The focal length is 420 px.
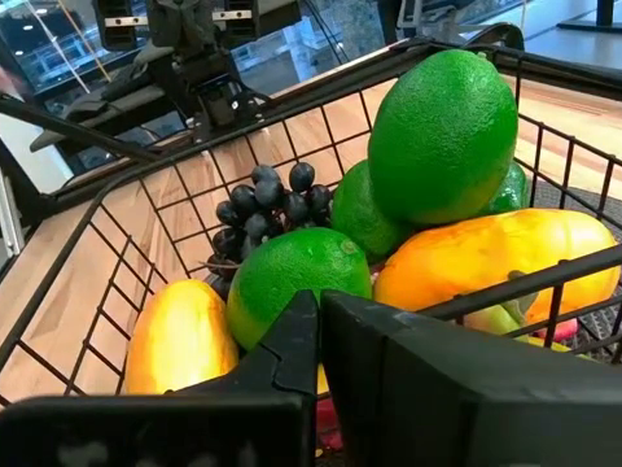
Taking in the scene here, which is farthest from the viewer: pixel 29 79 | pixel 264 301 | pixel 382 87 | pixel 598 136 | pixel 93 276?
pixel 29 79

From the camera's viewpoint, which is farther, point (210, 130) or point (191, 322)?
point (210, 130)

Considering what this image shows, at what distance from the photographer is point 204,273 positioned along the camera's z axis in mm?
393

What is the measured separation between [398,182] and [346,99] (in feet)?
1.652

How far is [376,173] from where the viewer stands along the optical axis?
221 mm

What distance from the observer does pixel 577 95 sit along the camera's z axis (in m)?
0.454

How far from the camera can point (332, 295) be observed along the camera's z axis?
94mm

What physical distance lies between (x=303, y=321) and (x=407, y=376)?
0.031 m

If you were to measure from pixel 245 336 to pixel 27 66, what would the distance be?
3.814 m

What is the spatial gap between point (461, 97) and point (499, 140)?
2.7cm

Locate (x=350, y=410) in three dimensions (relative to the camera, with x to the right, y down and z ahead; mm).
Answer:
(7, 30, 71)

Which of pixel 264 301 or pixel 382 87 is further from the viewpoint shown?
pixel 382 87

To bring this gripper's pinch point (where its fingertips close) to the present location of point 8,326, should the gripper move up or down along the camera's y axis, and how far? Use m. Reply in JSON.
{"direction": "down", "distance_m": 0.082}

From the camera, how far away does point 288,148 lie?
0.585m

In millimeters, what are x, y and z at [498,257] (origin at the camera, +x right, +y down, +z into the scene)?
(87, 11, 202)

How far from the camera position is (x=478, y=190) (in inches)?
8.20

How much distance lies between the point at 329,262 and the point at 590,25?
12.041 ft

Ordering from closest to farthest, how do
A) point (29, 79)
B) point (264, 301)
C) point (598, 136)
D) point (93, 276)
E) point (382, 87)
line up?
point (264, 301) < point (598, 136) < point (93, 276) < point (382, 87) < point (29, 79)

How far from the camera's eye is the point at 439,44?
711 mm

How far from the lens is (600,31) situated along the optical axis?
113.26 inches

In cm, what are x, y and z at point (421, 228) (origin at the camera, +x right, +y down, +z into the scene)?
(6.1, -0.3, 23.7)

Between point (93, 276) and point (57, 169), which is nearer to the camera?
point (93, 276)

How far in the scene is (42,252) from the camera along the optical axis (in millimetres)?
564

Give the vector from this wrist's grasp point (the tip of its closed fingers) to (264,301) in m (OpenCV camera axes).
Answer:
(-0.026, 0.016, 0.103)

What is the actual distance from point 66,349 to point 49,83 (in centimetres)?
359.7

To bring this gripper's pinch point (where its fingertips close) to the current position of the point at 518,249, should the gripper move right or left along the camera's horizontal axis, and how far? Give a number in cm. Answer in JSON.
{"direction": "right", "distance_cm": 9.4}

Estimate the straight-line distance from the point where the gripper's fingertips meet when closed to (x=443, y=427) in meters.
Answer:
0.073
